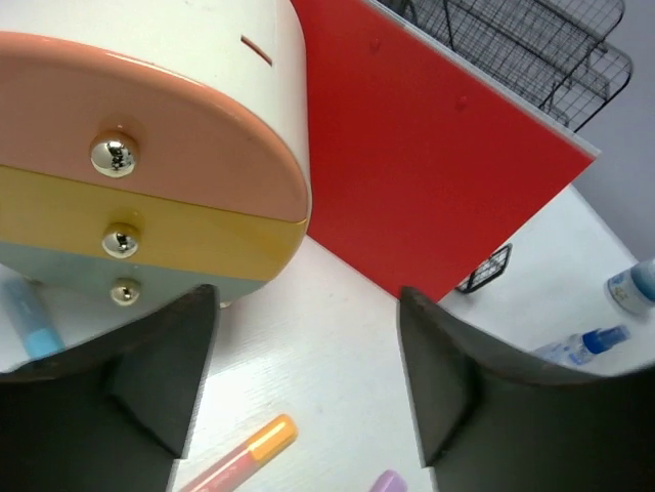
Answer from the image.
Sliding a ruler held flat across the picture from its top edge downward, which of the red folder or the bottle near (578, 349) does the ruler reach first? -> the red folder
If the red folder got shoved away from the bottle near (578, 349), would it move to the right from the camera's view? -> no
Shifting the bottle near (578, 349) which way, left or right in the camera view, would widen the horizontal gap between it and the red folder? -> right
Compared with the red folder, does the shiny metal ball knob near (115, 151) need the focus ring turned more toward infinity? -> no
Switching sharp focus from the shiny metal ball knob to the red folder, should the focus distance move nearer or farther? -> farther
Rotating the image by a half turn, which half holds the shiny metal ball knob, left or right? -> right
